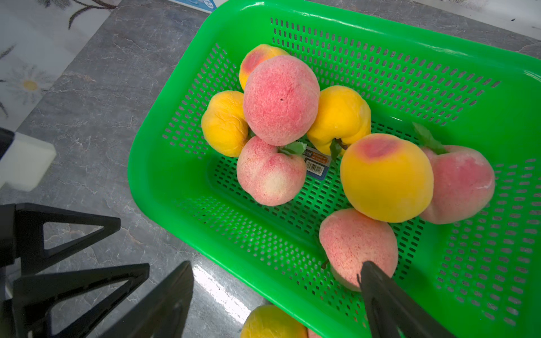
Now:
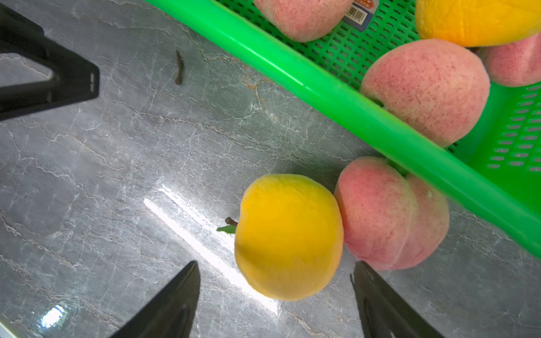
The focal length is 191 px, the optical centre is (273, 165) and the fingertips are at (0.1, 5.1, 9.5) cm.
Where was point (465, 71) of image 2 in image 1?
[367, 249]
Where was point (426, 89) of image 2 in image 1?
[345, 261]
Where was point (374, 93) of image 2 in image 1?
[323, 248]
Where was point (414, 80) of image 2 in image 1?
[337, 253]
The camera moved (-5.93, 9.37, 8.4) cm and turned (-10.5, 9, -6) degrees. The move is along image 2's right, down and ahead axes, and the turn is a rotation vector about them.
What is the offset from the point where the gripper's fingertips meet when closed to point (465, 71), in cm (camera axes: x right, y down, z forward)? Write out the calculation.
In image 1: (367, 249)
Lens distortion: small
Corrected for the turn = (367, 249) rotated by (10.5, -9, 6) degrees = (321, 213)
Parallax in x = 321 - 465 = -144 px
Pixels from centre = 321 - 273 = 48 px
Depth = (focal length · move right - pixels from centre · move ahead) / parallax = (191 · (-5.93) - 48 · 8.4) / (-144) = (-1132.63 - 403.2) / (-144) = -1535.83 / (-144) = 10.7 cm
Right of the camera ≈ 10.8 cm
Down from the camera ≈ -4.9 cm
Offset = (right, down, depth) - fingertips = (10.8, -4.9, 10.7) - (0.1, 5.1, 9.5) = (10.7, -10.0, 1.2) cm
Between the fingers? no
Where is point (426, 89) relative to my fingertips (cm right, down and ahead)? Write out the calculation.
In image 1: (345, 261)
Lens distortion: small, but non-square pixels can throw off triangulation
Depth ≈ 11.0 cm
Right of the camera ≈ 8.8 cm
Down from the camera ≈ -4.1 cm
Offset = (right, down, depth) - fingertips = (8.8, -4.1, 11.0) - (0.1, 5.1, 9.5) = (8.7, -9.2, 1.5) cm
Between the fingers? no
